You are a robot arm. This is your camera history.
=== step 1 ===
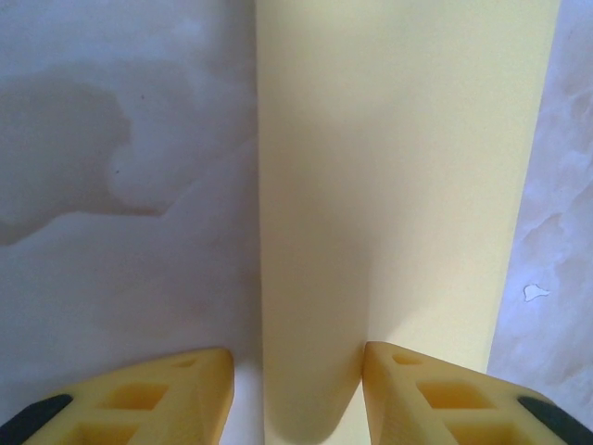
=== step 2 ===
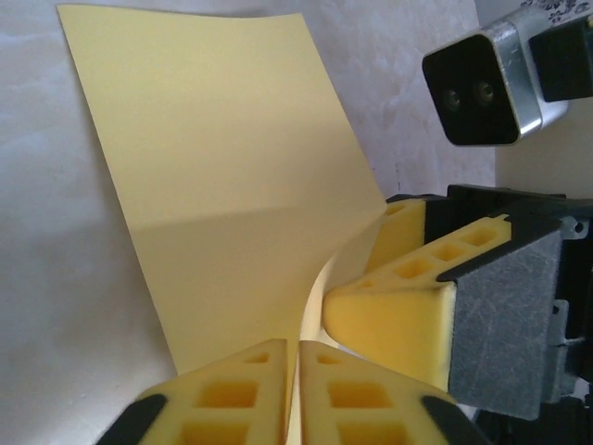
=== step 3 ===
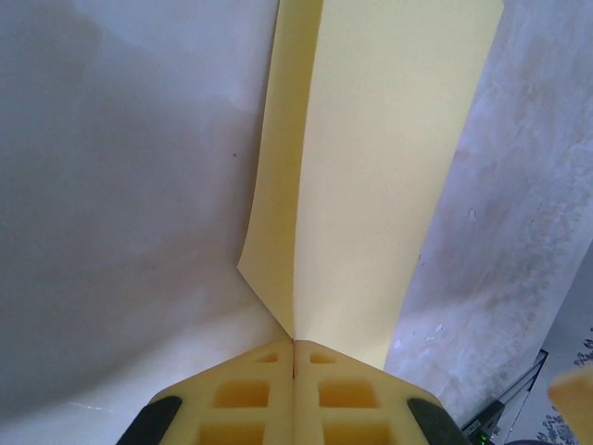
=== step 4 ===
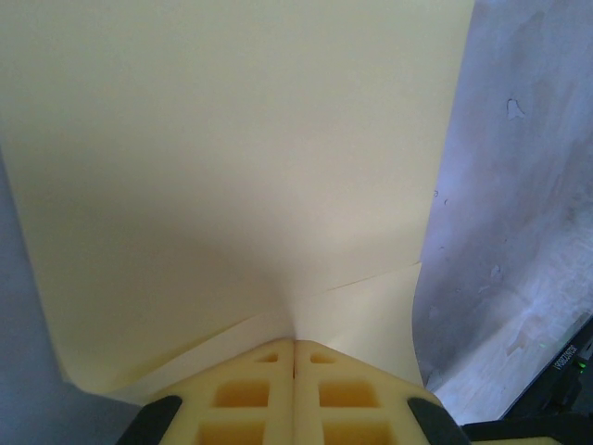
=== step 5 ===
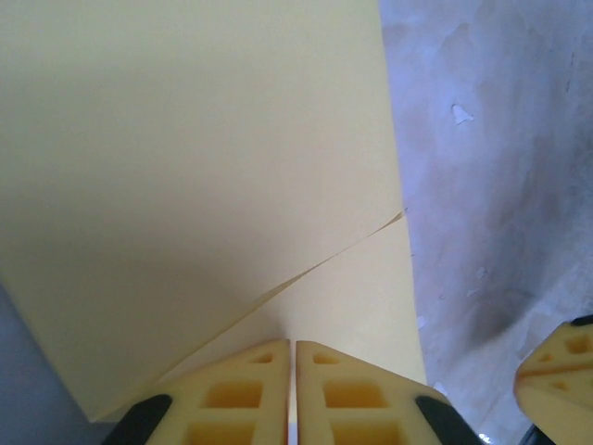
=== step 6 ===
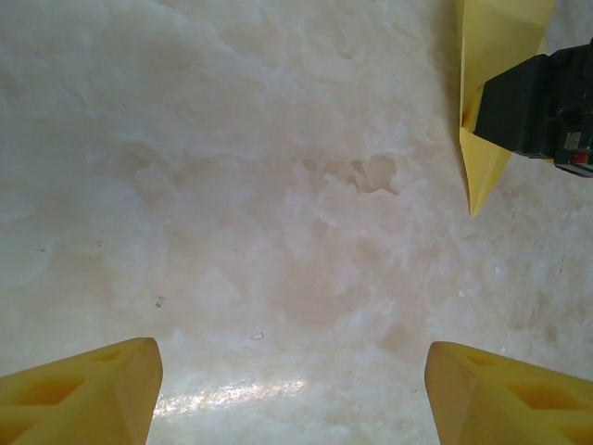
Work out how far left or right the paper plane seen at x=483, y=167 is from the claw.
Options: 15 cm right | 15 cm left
15 cm right
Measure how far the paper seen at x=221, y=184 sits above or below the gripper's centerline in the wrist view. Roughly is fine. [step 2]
2 cm up
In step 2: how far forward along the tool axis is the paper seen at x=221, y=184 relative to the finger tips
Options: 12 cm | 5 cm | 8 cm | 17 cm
8 cm
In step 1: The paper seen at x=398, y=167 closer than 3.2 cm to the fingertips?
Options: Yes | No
No
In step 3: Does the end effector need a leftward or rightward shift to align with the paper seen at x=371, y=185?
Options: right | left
right
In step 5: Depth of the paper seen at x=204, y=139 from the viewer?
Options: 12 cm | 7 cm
7 cm
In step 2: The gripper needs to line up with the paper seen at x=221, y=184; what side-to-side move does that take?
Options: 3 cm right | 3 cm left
3 cm left
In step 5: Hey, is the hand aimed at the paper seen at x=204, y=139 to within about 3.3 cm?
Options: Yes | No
No
